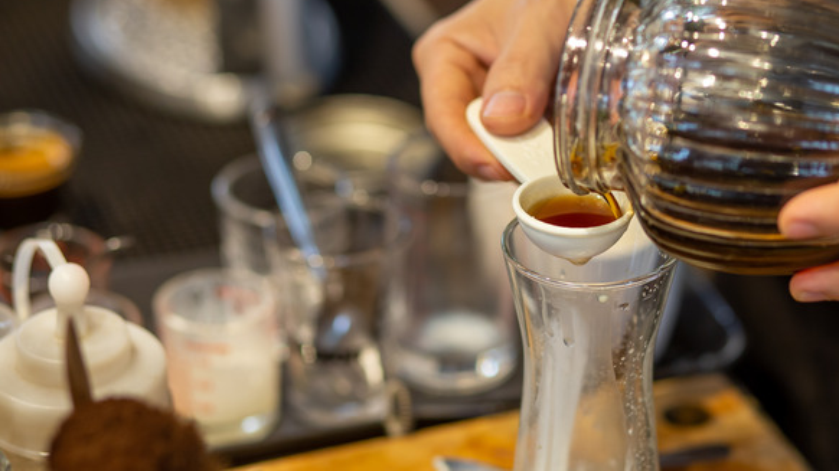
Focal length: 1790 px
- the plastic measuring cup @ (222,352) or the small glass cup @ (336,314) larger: The small glass cup
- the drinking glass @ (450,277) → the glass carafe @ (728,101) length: 29.2 centimeters
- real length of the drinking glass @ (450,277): 11.9 centimeters
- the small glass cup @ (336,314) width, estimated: 4.4 centimeters
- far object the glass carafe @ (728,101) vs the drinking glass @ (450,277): The drinking glass
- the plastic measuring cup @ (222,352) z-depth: 74.0 centimeters
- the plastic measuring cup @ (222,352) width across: 4.7 centimeters
